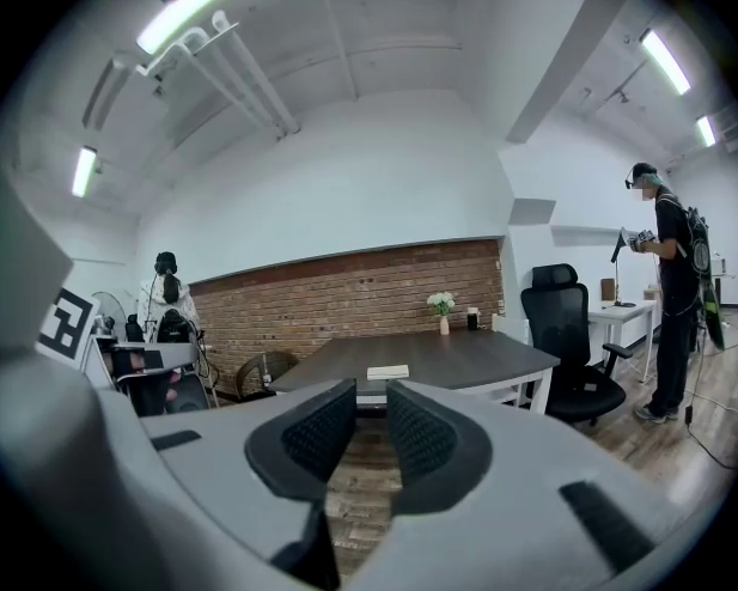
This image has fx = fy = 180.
1. How far is pixel (520, 174) from me, looking through this camera?
2.9 feet
2. For this image, determine the depth of pixel (372, 238).
4.1 feet
3. Tell me how far into the scene pixel (327, 317) sits, measured from the camera.
4.8 feet
4. For this image, determine the depth of pixel (372, 122).
4.0 feet
